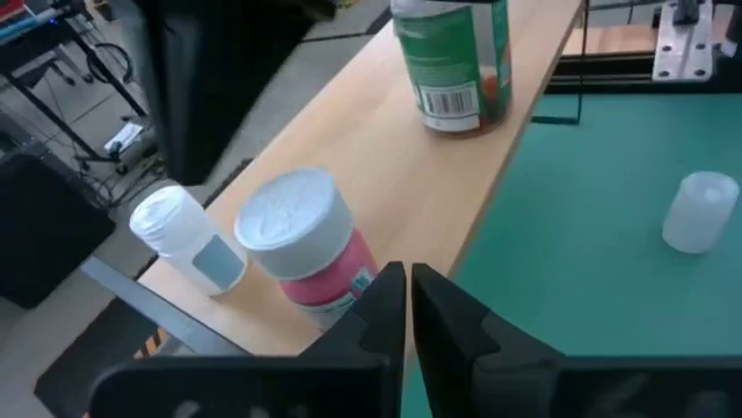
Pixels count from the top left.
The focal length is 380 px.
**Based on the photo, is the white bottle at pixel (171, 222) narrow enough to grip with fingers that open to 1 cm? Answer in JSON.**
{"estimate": false}

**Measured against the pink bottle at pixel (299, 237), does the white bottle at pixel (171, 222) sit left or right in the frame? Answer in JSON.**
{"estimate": "left"}

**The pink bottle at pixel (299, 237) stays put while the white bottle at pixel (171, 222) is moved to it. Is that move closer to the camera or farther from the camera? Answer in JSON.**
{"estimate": "closer"}

